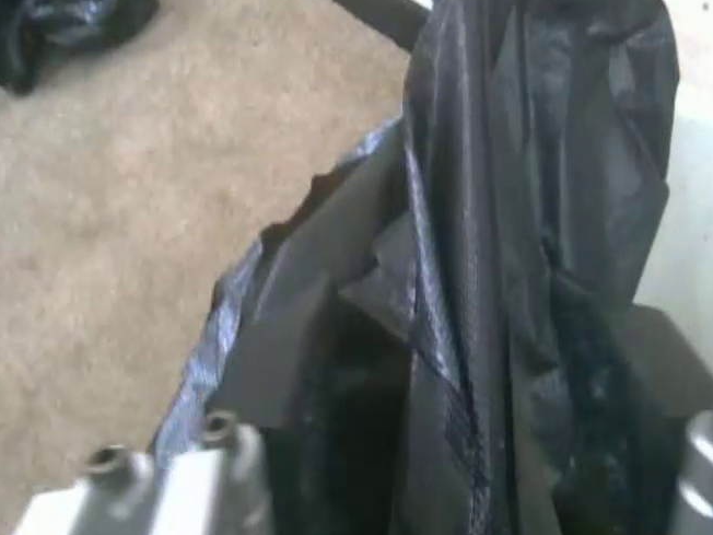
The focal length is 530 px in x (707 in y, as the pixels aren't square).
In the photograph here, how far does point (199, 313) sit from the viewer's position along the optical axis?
532 mm

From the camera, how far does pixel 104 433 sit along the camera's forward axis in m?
0.48

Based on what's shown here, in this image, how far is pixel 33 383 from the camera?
517 millimetres

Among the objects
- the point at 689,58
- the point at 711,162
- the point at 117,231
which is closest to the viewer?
the point at 711,162

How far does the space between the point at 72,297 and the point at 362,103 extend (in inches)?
13.63

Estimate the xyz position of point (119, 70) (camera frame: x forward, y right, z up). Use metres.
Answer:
(0.701, -0.295, 0.185)

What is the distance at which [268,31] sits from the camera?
0.71m

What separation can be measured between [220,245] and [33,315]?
18.8 cm

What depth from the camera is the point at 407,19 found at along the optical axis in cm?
63.1

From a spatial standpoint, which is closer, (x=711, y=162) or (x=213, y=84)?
(x=711, y=162)

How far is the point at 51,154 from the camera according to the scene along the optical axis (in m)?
0.65

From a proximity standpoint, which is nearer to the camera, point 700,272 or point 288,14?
point 700,272

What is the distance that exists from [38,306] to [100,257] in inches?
2.63

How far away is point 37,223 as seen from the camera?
606 millimetres

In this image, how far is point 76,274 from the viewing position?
0.57 meters

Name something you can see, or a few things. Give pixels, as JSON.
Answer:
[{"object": "glossy trash bag", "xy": [519, 239]}]

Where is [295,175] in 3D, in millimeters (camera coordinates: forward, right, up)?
(599, -65, 75)

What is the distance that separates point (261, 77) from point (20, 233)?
297 mm
